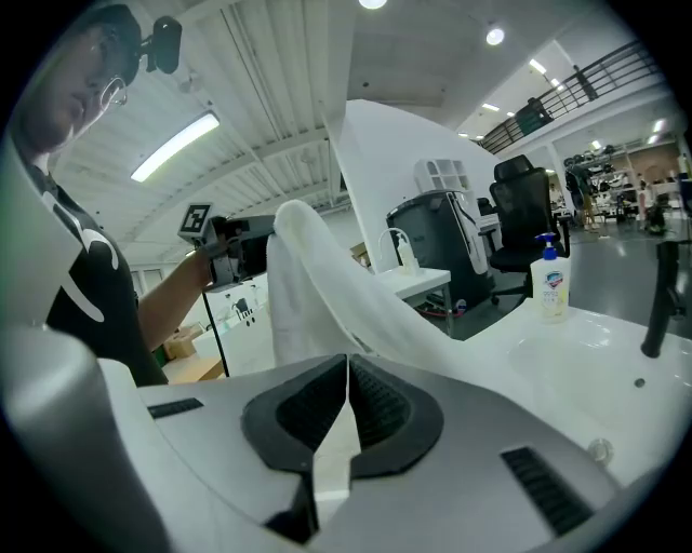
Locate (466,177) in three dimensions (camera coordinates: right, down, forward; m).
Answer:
(2.147, -1.768, 2.326)

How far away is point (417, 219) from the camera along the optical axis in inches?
48.85

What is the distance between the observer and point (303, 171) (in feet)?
9.319

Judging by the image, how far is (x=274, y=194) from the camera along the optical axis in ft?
11.008

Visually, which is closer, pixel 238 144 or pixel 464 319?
pixel 464 319

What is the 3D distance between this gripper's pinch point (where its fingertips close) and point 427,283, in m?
0.815

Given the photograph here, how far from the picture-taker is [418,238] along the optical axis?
1286 millimetres

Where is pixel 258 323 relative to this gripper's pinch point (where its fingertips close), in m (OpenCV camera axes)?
(-1.719, 0.892, 2.746)

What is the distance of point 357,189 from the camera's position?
1.576 meters

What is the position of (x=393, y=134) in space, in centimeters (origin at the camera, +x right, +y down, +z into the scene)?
(78.5, -247.8, 230.2)

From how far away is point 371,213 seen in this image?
1608 millimetres

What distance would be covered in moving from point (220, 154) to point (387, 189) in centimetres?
248.6

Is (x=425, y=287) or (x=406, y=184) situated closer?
(x=425, y=287)

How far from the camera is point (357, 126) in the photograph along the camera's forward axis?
2.207 m

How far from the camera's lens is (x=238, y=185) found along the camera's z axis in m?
2.433

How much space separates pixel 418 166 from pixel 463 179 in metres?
0.899

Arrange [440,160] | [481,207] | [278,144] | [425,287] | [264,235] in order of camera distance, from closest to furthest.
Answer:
[264,235], [425,287], [278,144], [440,160], [481,207]

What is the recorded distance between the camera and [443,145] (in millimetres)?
2398

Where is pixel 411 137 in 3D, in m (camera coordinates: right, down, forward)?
(1.142, -2.491, 2.338)

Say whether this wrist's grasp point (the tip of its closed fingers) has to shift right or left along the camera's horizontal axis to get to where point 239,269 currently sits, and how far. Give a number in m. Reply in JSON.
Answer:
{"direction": "left", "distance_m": 0.178}

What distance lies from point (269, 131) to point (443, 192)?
7.204ft

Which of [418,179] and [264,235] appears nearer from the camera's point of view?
[264,235]

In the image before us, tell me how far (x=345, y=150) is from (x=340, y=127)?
1.074 feet

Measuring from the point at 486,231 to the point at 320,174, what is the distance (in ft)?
10.761

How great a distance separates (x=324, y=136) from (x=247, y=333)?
10.706 ft

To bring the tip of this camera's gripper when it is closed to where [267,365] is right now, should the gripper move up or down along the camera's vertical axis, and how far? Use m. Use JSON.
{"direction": "down", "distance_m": 1.232}

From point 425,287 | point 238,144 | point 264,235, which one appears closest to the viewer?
point 264,235
